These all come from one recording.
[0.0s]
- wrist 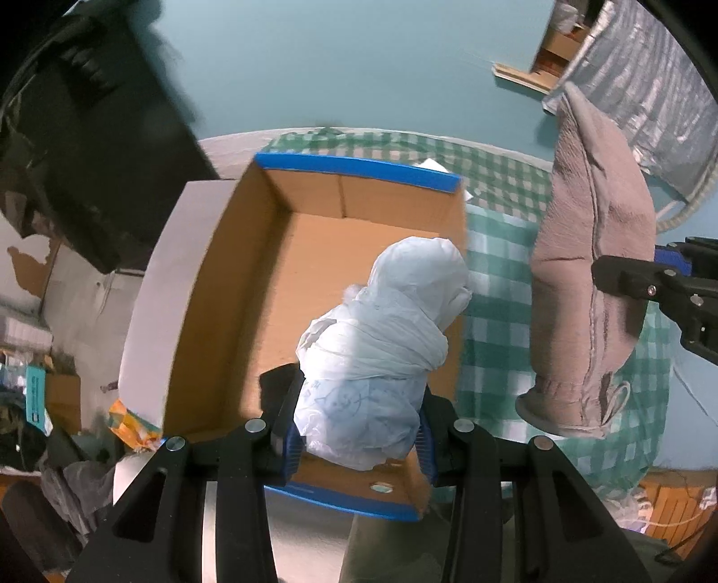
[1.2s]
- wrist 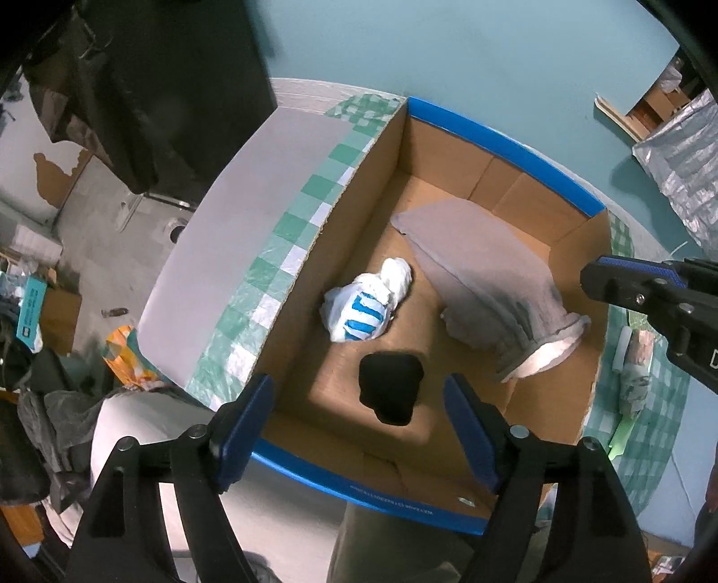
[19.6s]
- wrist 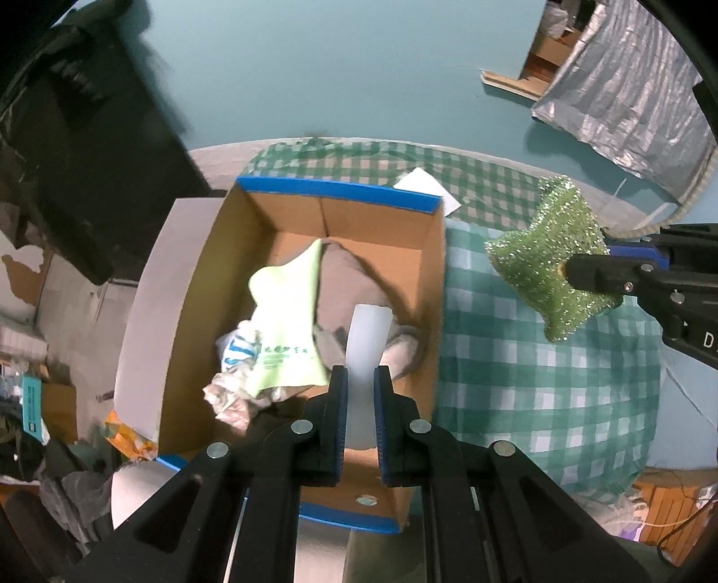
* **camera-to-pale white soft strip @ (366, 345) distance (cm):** 12.7
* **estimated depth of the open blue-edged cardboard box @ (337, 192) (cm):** 26.7
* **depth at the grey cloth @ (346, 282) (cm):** 26.1
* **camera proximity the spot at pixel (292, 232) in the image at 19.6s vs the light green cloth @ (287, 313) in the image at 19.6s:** light green cloth @ (287, 313) in the image at 19.6s
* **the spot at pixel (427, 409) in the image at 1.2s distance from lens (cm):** 24.4
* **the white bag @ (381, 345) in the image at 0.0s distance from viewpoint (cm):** 8.4
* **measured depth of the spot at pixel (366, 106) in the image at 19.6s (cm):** 66.5
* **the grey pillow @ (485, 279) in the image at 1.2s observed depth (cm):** 20.4
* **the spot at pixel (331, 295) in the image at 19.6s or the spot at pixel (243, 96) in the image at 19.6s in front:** spot at pixel (331, 295) in the image at 19.6s
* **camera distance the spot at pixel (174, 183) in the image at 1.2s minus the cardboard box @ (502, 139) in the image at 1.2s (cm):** 53.7
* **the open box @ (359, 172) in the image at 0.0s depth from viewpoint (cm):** 26.1
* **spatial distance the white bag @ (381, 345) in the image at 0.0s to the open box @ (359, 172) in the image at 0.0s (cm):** 22.9
